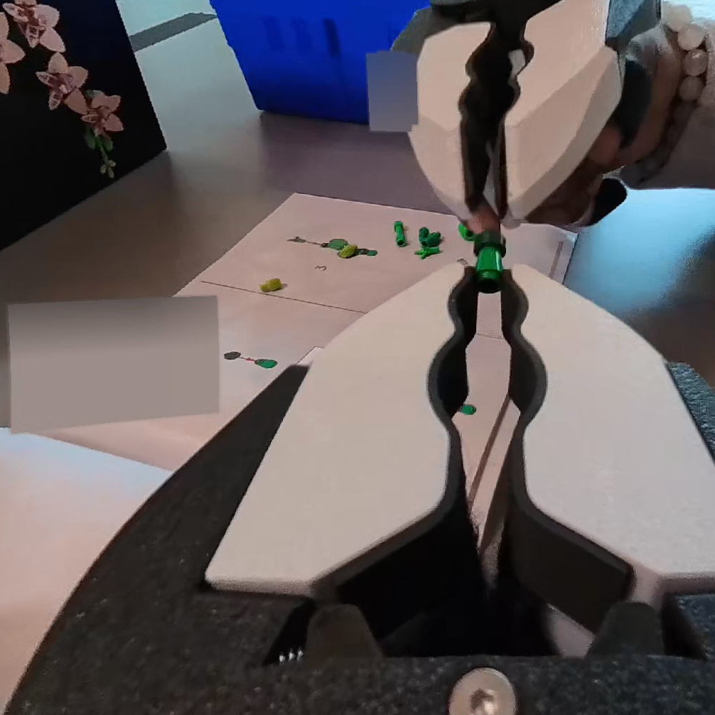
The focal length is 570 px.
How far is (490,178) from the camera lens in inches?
5.58

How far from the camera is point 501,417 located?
0.689 ft

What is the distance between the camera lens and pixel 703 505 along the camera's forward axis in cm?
6.5

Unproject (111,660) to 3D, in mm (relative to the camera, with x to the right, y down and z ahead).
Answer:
(-23, 30, 67)

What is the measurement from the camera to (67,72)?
0.353 m

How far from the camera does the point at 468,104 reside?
151mm

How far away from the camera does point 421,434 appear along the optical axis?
0.273ft

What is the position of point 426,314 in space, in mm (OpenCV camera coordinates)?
(14, -8, 107)

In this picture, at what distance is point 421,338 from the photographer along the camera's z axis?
101 mm

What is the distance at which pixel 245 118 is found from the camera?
467 millimetres

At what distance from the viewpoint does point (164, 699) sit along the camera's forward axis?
0.063 metres

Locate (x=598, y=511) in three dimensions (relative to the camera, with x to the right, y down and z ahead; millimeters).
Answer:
(30, 19, 68)

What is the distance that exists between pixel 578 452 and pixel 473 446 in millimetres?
129
